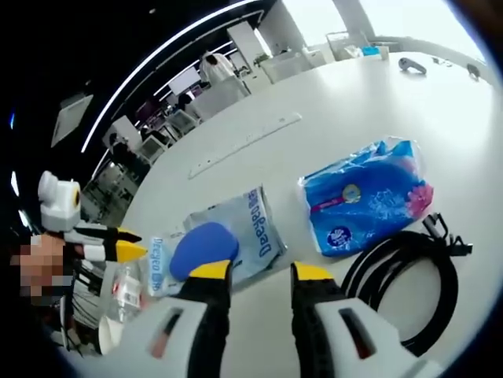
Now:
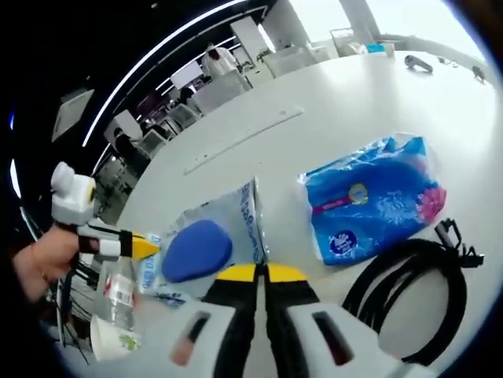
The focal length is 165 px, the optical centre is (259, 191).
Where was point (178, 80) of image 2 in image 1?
[175, 86]
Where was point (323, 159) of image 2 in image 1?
[320, 163]
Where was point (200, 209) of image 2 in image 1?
[206, 212]
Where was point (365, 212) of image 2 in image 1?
[358, 209]
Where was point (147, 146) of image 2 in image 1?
[146, 152]
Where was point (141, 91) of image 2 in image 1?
[139, 97]
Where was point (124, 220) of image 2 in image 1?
[127, 224]
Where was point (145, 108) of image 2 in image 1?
[144, 114]
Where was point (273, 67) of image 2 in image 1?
[270, 72]
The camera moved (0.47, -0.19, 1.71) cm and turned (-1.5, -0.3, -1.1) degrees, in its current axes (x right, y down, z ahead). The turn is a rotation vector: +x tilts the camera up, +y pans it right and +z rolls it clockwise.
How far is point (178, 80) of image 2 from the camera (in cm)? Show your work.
Match in image 1: (175, 86)
Lens distortion: too large to triangulate
Depth: about 232.6 cm
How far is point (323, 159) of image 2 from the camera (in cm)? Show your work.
Match in image 1: (320, 163)
Lens distortion: small
Corrected for the turn = (320, 163) rotated by (1.5, 0.3, 1.1) degrees = (322, 160)
Disparity in x = 322 - 323 = -1 px, too small to triangulate
Depth: about 18.7 cm
